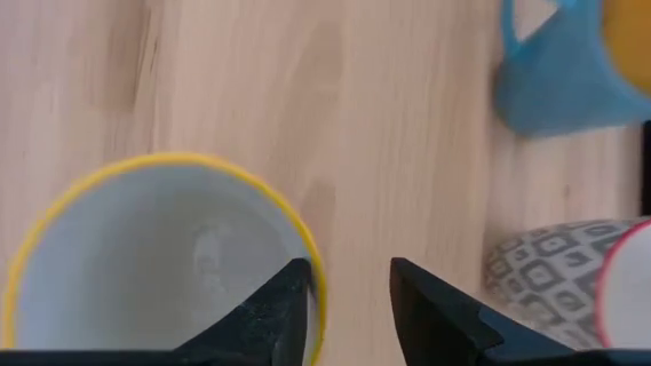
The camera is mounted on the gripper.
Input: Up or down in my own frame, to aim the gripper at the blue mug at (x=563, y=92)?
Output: Up
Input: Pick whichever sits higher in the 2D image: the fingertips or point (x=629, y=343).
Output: The fingertips
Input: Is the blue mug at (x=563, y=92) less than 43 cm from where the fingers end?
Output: Yep
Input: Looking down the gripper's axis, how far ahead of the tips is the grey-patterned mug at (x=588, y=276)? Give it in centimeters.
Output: Approx. 6.7 cm
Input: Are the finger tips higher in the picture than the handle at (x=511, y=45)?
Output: Nope
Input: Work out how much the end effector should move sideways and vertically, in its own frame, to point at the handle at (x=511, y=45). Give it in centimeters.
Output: 12.1 cm to the right / 7.0 cm up
